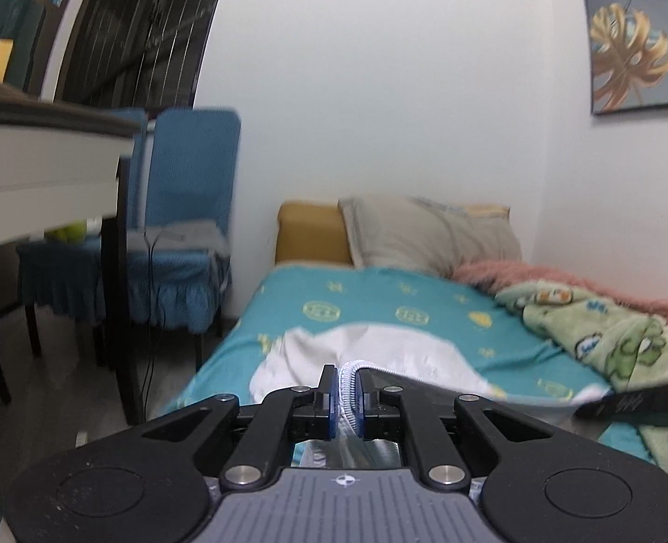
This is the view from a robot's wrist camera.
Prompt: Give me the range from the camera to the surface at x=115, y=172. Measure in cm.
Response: approximately 58.1 centimetres

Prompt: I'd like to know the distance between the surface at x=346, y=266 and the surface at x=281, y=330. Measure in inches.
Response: approximately 21.1 inches

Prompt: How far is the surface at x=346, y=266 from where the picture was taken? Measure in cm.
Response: approximately 110.1 centimetres

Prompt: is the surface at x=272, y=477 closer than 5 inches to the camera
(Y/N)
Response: Y

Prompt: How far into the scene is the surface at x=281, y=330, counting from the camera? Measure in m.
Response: approximately 0.594 metres

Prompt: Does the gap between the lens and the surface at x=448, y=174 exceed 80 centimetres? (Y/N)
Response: Y

